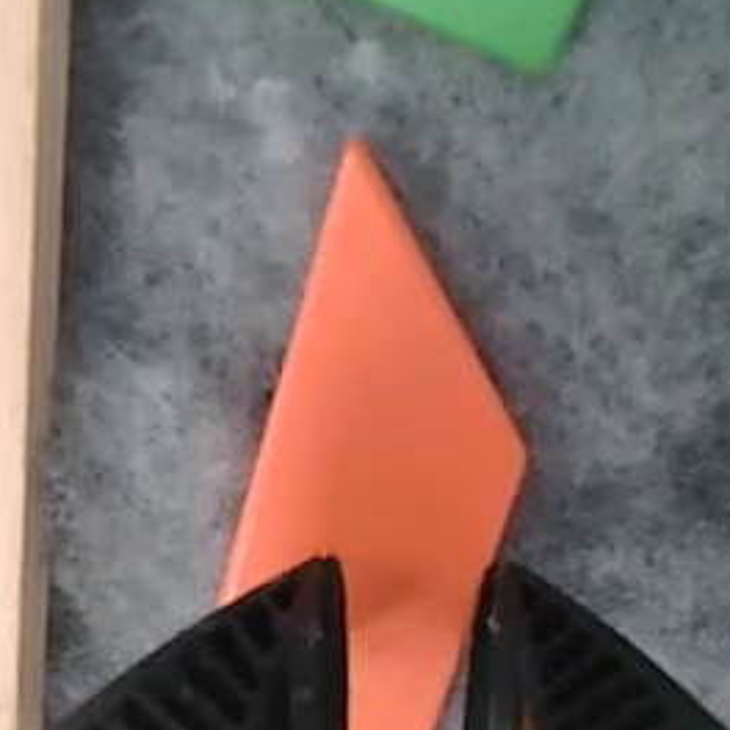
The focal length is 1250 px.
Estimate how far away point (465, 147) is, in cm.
12.3
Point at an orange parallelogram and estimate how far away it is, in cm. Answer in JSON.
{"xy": [391, 432], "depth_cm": 12.6}
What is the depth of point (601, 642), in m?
0.111
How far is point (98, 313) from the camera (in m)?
0.130
